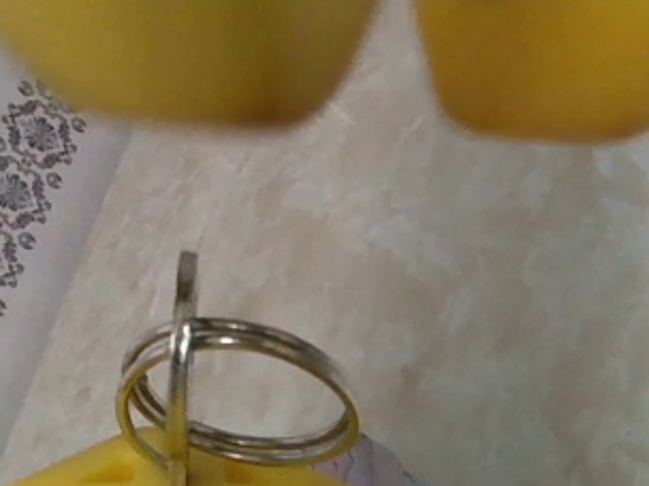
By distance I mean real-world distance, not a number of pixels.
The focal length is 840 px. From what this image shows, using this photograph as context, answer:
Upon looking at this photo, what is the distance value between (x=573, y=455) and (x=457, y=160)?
15.8 centimetres

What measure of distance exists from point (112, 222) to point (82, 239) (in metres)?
0.04

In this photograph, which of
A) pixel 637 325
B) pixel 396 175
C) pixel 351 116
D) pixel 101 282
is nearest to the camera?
pixel 637 325

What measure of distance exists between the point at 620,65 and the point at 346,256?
37.3 centimetres

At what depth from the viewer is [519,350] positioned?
33.6 cm

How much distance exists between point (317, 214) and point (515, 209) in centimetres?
12.7

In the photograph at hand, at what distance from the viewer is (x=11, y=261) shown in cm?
62.7

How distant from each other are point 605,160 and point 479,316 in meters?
0.08

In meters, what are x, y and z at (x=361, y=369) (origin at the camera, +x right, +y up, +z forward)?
(0.015, -0.055, 0.385)

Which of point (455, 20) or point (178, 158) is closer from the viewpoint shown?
point (455, 20)

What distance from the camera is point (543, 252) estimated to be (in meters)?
0.35

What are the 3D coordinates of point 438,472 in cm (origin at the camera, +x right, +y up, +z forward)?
(4.1, -8.5, 33.2)

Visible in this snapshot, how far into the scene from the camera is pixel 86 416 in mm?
521

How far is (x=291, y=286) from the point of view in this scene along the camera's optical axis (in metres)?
0.45

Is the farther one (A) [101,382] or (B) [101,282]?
(B) [101,282]

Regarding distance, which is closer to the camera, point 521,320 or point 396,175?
point 521,320

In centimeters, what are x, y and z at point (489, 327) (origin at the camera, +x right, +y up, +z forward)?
(6.3, -3.2, 35.0)

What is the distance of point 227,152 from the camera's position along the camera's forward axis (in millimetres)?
577

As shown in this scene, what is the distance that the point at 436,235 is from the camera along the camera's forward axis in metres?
0.40

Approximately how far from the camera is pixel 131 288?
56.9 centimetres

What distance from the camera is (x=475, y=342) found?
351mm

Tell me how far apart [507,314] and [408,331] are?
0.05 metres

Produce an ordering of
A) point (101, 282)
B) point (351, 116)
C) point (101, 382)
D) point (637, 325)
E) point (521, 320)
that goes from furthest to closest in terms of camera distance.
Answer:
point (101, 282)
point (101, 382)
point (351, 116)
point (521, 320)
point (637, 325)
